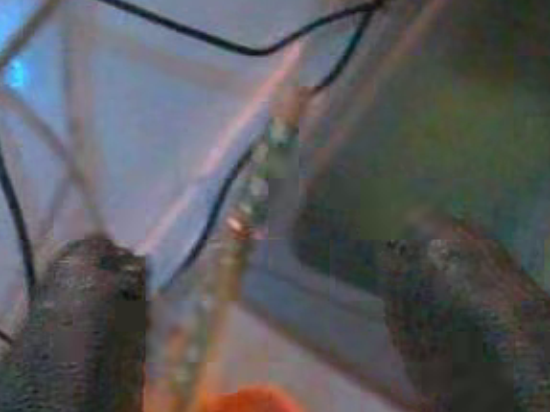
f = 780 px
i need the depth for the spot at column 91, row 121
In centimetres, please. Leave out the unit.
54.6
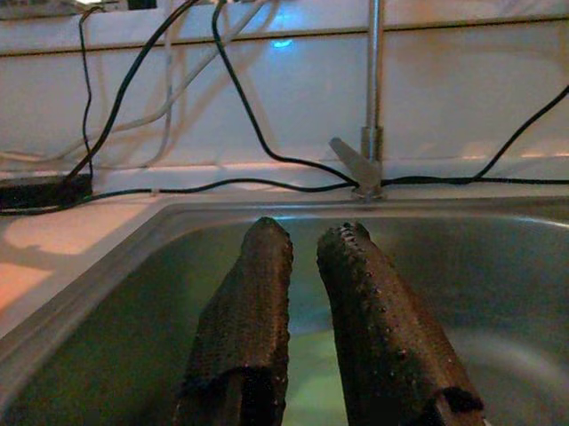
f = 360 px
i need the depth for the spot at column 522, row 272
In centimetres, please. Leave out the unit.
38.1
